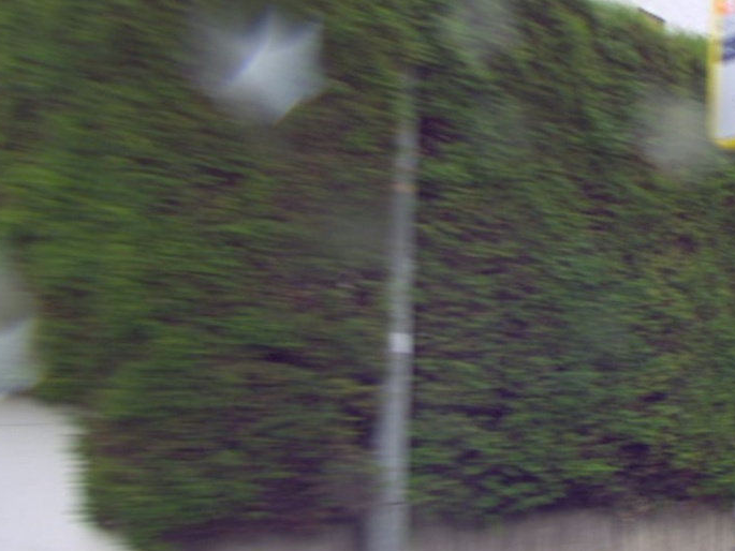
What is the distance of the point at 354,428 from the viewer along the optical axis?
4675 mm

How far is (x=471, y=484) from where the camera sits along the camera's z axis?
4654mm

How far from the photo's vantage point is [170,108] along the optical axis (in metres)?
3.81

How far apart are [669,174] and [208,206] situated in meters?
2.63

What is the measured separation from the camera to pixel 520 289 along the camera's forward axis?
16.0ft

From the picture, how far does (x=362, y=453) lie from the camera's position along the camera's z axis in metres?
4.30

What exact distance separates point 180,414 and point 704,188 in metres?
3.15

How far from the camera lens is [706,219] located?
563 centimetres

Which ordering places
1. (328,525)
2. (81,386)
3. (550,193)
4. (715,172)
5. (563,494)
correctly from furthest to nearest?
(715,172) → (563,494) → (550,193) → (328,525) → (81,386)

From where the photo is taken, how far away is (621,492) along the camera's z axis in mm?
5361

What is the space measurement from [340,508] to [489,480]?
746 mm

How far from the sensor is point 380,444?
432 centimetres

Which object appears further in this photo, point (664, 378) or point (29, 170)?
point (664, 378)

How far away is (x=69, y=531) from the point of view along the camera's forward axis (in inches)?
169

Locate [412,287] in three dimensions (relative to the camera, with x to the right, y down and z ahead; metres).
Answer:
(0.19, 0.05, 4.48)

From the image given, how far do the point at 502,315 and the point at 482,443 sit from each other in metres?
0.56

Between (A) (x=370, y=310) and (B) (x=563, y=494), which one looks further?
(B) (x=563, y=494)

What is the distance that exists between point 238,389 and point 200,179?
2.38 feet

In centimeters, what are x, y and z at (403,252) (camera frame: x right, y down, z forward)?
(17, -9, 466)

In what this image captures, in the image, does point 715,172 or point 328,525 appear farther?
point 715,172

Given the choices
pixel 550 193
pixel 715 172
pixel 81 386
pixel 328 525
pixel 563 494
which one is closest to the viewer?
pixel 81 386

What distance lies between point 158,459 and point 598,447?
89.8 inches

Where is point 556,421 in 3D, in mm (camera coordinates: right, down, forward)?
(907, 674, 5025)
